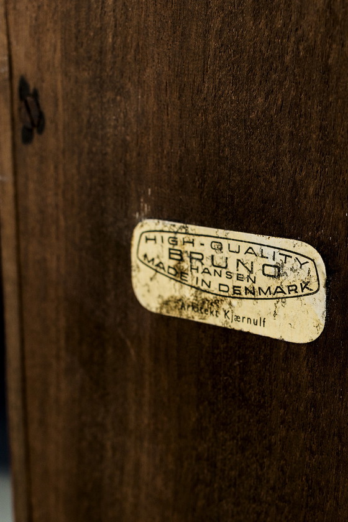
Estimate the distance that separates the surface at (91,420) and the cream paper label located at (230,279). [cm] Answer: 5.6
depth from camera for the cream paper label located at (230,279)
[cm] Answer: 15.4
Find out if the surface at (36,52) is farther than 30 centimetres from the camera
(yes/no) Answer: no
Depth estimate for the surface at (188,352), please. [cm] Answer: 16.3
